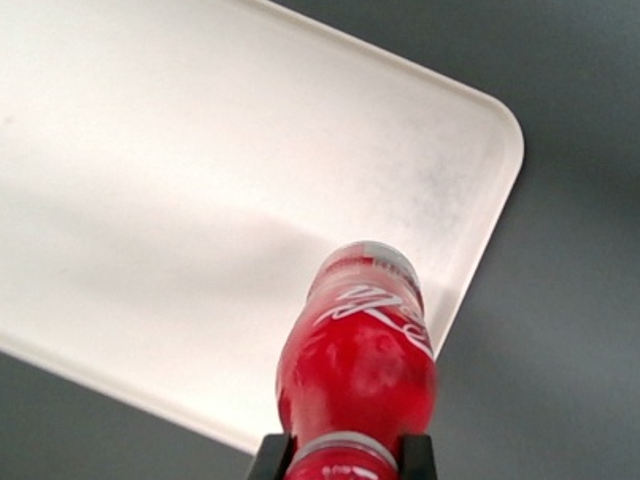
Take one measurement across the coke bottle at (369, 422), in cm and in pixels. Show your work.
Actual size ≈ 4.0 cm
Opposite edges: (280, 422), (429, 422)
Size in pixels = 429 - 280 = 149 px
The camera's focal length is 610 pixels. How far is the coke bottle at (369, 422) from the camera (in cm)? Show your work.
Depth = focal length · actual size / size in pixels = 610 · 4.0 / 149 = 16.4 cm
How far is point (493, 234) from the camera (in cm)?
39.2
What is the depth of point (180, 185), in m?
0.387
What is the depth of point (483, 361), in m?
0.399
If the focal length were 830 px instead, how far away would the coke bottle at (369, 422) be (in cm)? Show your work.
Depth = focal length · actual size / size in pixels = 830 · 4.0 / 149 = 22.3 cm
